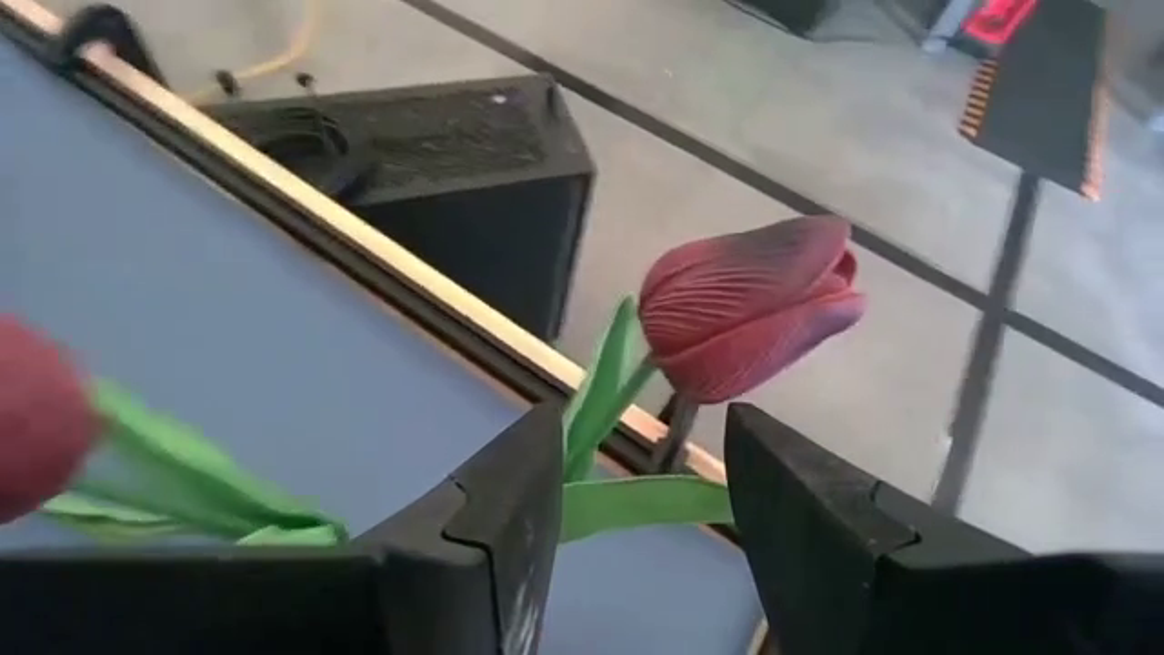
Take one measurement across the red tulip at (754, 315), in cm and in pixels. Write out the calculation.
Actual size ≈ 3.1 cm
Opposite edges: (736, 236), (768, 378)
Size in pixels = √((768 − 736)² + (378 − 236)²) = 146 px
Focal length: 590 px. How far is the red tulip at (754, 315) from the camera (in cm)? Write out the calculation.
Distance from the camera = focal length × actual size / size in pixels = 590 × 3.1 / 146 = 12.5 cm
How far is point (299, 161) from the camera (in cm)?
83.1
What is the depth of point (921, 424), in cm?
151.0
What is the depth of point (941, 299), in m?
1.749
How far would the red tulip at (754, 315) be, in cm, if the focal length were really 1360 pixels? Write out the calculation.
Distance from the camera = focal length × actual size / size in pixels = 1360 × 3.1 / 146 = 28.9 cm
